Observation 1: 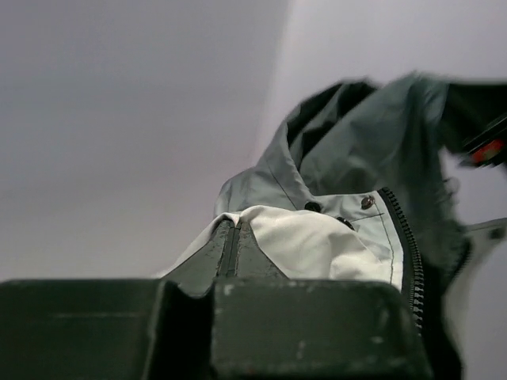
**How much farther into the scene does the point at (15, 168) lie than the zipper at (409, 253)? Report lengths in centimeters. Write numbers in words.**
Thirty-three centimetres.

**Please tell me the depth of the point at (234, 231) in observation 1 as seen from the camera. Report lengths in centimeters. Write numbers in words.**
Thirteen centimetres.

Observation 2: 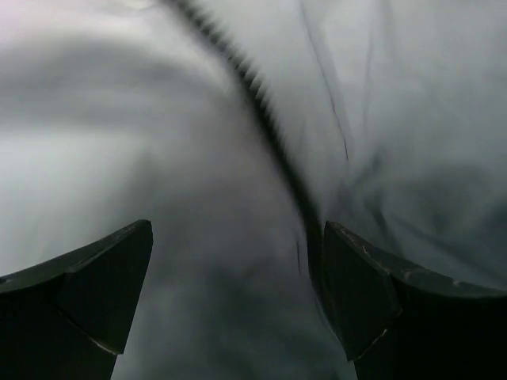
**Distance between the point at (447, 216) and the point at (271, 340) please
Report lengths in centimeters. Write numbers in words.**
Sixteen centimetres.

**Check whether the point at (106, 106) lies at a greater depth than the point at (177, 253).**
No.

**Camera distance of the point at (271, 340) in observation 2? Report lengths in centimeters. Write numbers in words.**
Twenty-four centimetres.

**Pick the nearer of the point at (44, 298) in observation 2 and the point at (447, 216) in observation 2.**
The point at (44, 298) in observation 2.

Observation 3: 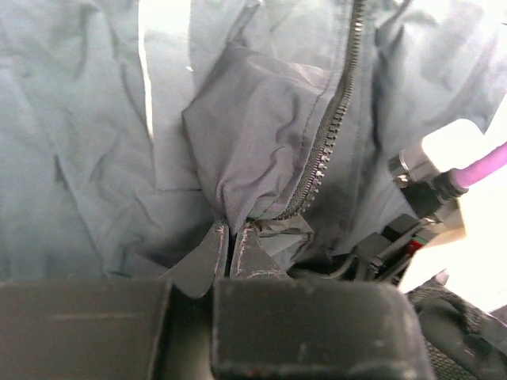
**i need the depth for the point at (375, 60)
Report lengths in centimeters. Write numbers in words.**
Twenty-seven centimetres.

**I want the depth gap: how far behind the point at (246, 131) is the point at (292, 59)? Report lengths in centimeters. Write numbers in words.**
Seven centimetres.

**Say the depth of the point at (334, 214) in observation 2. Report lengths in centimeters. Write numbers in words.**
Twenty-two centimetres.

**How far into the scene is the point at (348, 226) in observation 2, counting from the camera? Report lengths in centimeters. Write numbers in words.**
Twenty-two centimetres.

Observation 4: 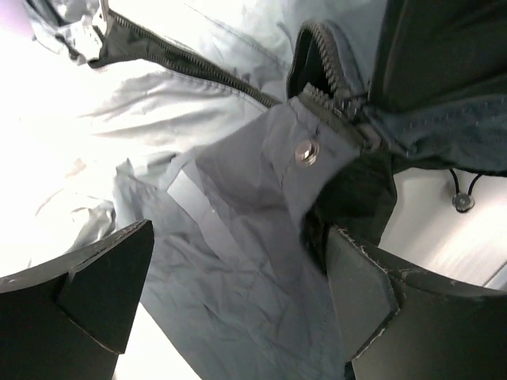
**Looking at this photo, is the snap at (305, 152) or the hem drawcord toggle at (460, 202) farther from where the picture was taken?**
The hem drawcord toggle.

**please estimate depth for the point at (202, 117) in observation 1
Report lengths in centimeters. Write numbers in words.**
Seventy-four centimetres.

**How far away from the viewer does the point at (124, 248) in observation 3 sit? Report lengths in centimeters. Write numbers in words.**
Eighteen centimetres.

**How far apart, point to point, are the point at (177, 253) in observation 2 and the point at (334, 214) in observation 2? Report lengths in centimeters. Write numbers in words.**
Twelve centimetres.

